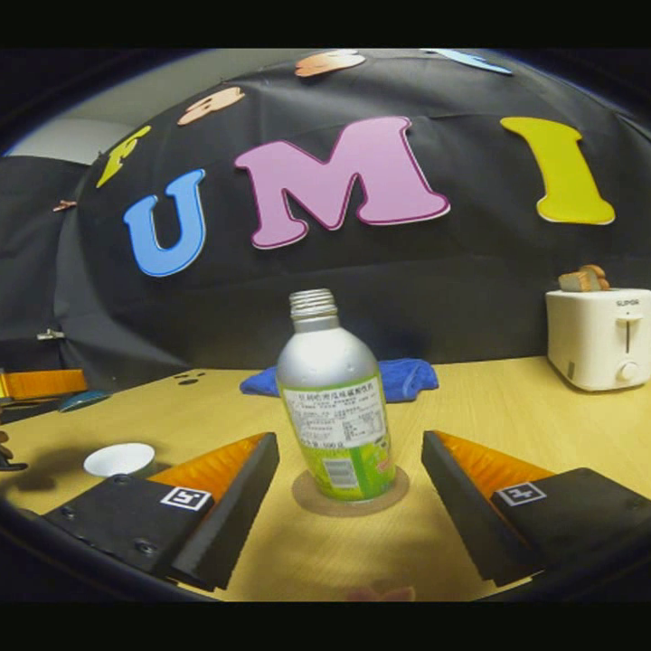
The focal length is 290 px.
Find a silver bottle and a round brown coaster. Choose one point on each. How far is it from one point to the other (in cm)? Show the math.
Silver bottle: pixel (337, 406), depth: about 17.8 cm
Round brown coaster: pixel (391, 495), depth: about 20.9 cm
Difference across the image: about 11.5 cm
Depth difference = 20.9 - 17.8 = 3.1 cm
Straight-line distance = sqrt(difference across the image^2 + depth difference^2) = sqrt(11.5^2 + 3.1^2) = 11.9 cm
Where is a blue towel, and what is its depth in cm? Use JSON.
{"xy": [403, 374], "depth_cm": 45.4}
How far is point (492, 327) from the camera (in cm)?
46.5
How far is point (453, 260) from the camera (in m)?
0.436
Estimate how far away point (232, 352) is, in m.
0.620
